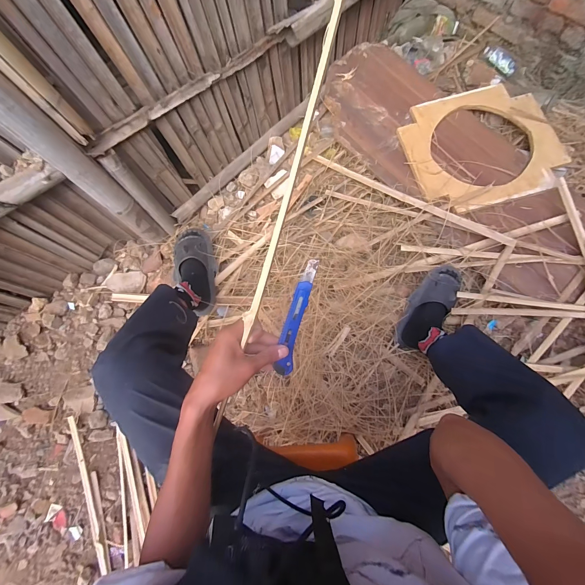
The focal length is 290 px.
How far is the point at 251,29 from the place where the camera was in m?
0.814

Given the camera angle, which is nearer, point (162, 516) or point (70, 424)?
point (162, 516)

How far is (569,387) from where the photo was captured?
2.665 ft

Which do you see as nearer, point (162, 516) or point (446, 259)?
point (162, 516)

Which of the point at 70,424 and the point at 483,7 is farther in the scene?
the point at 483,7

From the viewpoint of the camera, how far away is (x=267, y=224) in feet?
3.296

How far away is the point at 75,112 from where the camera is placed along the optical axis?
64.4 centimetres

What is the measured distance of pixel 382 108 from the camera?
3.556 feet

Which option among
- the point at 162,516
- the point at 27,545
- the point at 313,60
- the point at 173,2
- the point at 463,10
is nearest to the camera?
the point at 162,516

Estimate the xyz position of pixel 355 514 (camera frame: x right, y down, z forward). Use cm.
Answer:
(10.1, 35.4, 46.1)

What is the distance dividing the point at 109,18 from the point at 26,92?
0.229 m

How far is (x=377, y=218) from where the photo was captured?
3.354 ft

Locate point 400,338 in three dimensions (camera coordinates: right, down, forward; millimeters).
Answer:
(334, 142, 891)

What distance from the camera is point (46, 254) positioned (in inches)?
34.11

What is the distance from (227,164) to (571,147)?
120.7 cm

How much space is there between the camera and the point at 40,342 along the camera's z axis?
3.061 ft

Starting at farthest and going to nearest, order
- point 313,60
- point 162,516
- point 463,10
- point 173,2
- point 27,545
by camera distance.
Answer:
point 463,10 → point 313,60 → point 27,545 → point 173,2 → point 162,516

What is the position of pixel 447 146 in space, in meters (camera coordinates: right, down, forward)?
(0.542, -0.510, 1.009)

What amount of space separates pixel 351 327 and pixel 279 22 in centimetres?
93.1

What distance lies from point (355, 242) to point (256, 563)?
2.799 ft

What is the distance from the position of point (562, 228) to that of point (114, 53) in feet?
4.191

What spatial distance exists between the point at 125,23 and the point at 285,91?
0.569 m

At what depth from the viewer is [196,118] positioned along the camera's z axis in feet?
2.892
